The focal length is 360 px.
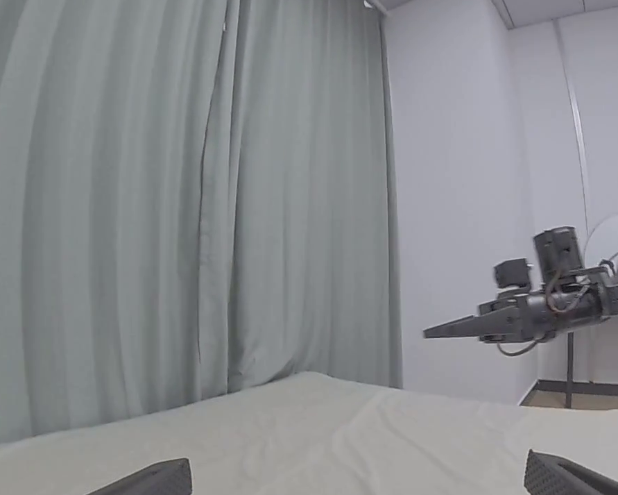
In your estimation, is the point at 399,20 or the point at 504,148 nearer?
the point at 504,148

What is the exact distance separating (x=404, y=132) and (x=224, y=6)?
1425 mm

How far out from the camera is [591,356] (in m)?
2.00

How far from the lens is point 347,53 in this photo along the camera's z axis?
2185 mm

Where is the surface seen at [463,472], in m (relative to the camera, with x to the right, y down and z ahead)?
(0.337, 0.497, 0.659)

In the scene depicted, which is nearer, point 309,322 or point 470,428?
point 470,428

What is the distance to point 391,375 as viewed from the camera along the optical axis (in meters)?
2.21

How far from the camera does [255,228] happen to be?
1.58m

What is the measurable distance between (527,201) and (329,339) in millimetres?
1671

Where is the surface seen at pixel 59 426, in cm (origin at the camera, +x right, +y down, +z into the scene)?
(-80.7, 54.0, 94.2)

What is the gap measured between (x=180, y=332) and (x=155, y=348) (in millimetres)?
120

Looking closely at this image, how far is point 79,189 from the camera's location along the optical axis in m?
1.07

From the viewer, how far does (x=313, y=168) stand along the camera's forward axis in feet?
6.17

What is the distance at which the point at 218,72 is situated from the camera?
1.49 m

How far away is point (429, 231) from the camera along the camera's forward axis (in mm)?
2243

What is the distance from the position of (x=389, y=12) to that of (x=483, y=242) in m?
2.00

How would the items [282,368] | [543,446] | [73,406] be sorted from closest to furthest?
1. [543,446]
2. [73,406]
3. [282,368]

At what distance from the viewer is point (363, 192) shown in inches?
85.42

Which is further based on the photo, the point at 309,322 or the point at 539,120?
the point at 539,120

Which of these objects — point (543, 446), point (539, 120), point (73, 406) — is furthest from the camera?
point (539, 120)

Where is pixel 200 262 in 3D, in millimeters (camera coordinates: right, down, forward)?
(-422, 55, 1381)

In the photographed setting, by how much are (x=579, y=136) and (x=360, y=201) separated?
1802 mm

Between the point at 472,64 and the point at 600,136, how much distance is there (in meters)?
1.13
